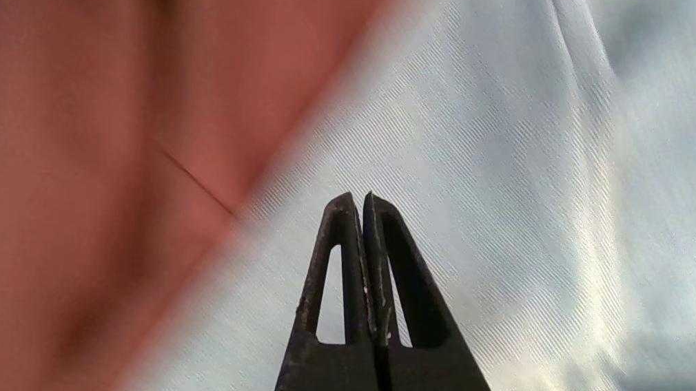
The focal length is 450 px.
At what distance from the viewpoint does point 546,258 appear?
18.0 centimetres

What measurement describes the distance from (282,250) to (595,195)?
0.411ft

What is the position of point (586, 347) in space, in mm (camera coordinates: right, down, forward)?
(104, 67, 197)

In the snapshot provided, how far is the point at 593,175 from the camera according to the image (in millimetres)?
180

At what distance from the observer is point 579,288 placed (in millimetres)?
188

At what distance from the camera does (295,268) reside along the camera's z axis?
16.6cm

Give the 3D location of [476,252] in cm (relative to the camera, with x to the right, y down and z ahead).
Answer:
(4.8, 2.2, 17.2)

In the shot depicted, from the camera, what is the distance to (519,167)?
6.65 inches

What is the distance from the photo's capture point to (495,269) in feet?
0.57

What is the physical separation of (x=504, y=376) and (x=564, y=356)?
3.0 centimetres

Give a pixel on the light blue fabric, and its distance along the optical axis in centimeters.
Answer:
(462, 175), 16.5 centimeters

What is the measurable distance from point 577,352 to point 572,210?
0.07 m

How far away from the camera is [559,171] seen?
17.5 cm

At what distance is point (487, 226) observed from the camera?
0.558 ft

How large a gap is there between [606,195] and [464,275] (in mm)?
67

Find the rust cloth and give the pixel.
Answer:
(48,208)
